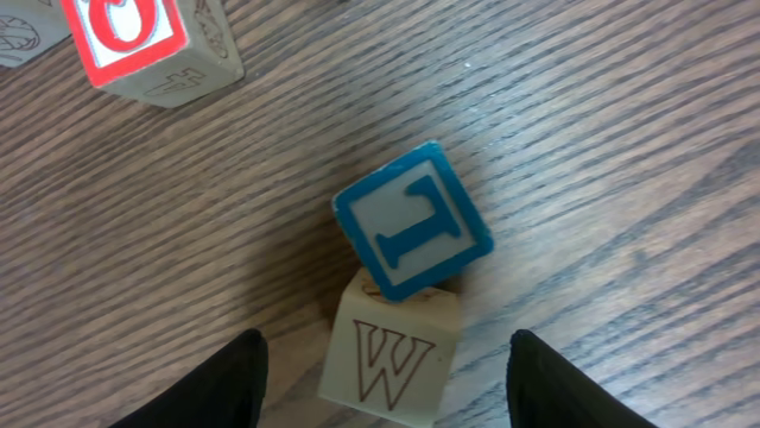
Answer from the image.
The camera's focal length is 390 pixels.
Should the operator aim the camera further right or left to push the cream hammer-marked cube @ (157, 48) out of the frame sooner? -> right
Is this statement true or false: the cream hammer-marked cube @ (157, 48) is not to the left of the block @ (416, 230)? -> false
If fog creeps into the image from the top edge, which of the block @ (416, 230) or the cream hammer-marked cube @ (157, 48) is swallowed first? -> the cream hammer-marked cube
